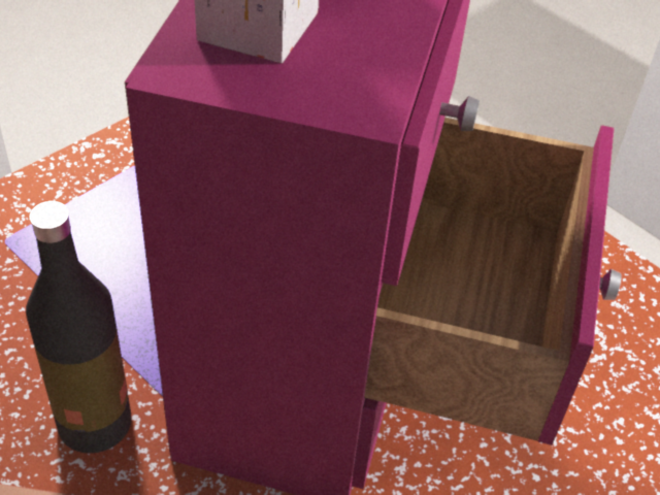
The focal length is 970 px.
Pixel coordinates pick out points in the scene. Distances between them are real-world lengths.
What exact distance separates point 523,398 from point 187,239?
0.30 meters

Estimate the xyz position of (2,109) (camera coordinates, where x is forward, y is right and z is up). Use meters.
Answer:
(2.747, -0.936, 0.394)

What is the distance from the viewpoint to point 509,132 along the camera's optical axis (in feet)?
3.00

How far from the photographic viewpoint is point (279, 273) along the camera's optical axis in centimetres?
71.8

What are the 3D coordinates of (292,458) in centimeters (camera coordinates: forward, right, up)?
(90.1, -3.5, -19.6)

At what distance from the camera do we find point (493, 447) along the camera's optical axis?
1000mm

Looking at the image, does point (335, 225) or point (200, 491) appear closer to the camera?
point (335, 225)

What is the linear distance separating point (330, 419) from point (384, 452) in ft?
0.56

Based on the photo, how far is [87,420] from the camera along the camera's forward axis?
3.029ft

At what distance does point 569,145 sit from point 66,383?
0.51 metres

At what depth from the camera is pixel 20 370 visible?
1.03 meters

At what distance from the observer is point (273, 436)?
2.895 feet

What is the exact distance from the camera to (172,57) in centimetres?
65.1

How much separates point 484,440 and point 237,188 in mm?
471

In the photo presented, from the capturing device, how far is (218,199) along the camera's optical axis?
0.68 m

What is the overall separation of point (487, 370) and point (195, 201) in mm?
267

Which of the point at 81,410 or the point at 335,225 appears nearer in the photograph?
the point at 335,225

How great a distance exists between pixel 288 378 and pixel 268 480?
176 millimetres

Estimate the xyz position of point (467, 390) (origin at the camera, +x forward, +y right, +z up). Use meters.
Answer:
(0.791, 0.112, -0.116)

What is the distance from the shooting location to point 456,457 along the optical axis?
3.245ft
